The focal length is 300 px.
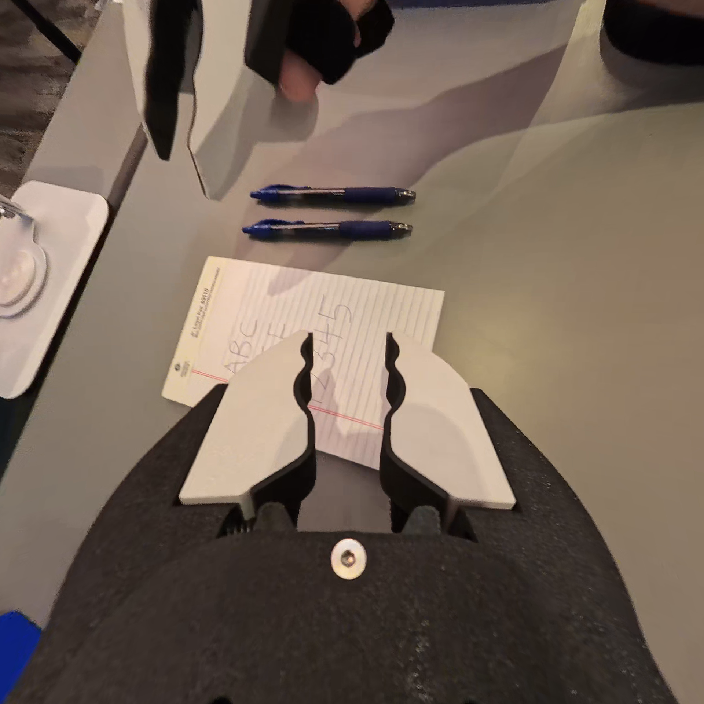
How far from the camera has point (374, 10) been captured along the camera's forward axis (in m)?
0.155

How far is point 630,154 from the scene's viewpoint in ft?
0.627

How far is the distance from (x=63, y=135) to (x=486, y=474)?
0.556m

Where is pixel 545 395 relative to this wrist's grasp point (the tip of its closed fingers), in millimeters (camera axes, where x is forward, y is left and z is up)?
(34, -118, -34)

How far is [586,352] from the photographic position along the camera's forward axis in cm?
17.7

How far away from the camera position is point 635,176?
0.617 ft

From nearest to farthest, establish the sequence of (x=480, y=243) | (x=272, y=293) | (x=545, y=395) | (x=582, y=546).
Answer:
(x=582, y=546), (x=545, y=395), (x=480, y=243), (x=272, y=293)

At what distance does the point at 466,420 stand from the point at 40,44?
3.257 m

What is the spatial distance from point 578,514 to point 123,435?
30.9cm

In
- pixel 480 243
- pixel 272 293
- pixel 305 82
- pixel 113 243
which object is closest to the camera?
pixel 305 82

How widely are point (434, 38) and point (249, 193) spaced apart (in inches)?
7.92

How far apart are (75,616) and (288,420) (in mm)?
49

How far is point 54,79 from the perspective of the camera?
1.711 meters

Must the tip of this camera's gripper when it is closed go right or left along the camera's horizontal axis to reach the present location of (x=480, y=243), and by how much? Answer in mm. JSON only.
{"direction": "right", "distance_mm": 90}

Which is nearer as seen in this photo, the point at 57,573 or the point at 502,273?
the point at 502,273

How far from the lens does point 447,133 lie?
22.7cm

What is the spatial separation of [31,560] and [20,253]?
0.301m

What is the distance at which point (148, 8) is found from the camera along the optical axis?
0.391ft

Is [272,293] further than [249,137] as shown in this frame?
Yes

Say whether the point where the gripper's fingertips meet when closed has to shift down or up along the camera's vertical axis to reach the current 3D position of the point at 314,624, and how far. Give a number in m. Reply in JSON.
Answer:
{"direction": "down", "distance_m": 0.047}

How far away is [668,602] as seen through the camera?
0.486 feet

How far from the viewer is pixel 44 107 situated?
5.532ft

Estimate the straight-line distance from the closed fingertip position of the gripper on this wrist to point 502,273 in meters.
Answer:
0.124

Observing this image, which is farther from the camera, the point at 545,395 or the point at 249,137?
the point at 545,395

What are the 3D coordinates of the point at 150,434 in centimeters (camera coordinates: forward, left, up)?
(24.5, 16.7, -6.8)

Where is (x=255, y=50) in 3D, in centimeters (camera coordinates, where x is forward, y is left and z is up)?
(10.0, 3.3, 10.2)

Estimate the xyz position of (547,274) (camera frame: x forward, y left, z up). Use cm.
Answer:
(19.1, -12.6, 5.0)
